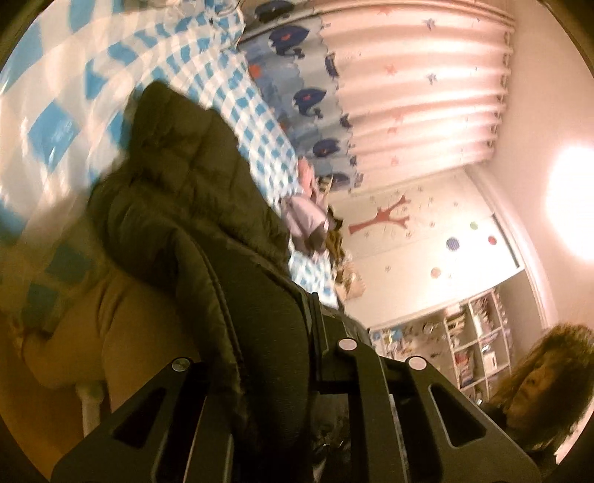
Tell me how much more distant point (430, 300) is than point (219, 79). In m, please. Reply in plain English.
The depth offset of point (430, 300) relative to point (219, 79) is 1.05m.
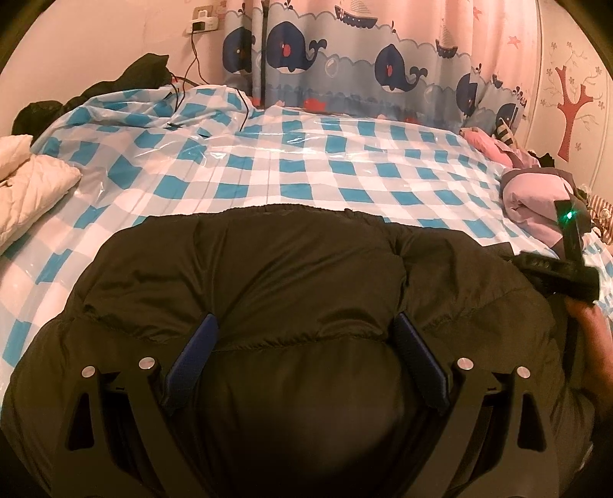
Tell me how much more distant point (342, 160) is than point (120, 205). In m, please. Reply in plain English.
The depth offset of point (342, 160) relative to point (120, 205) is 0.25m.
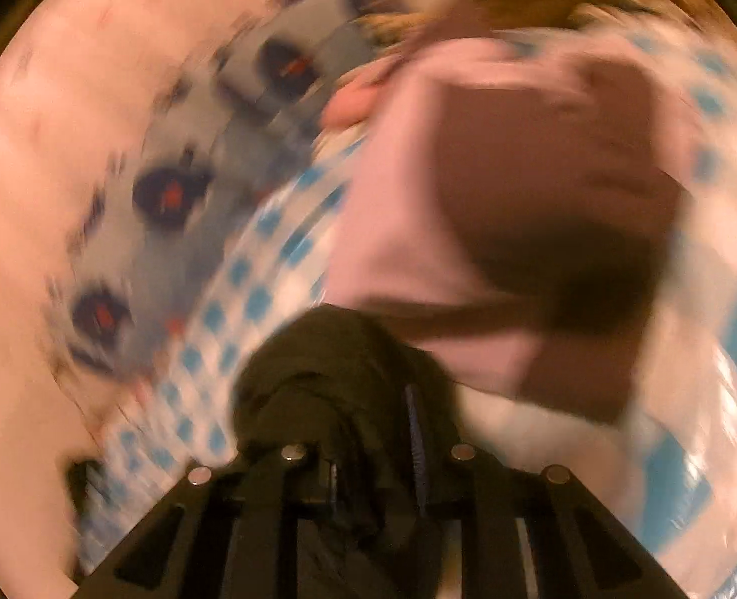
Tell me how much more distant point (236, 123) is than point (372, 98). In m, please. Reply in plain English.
The depth offset of point (236, 123) relative to point (372, 98) is 0.09m.
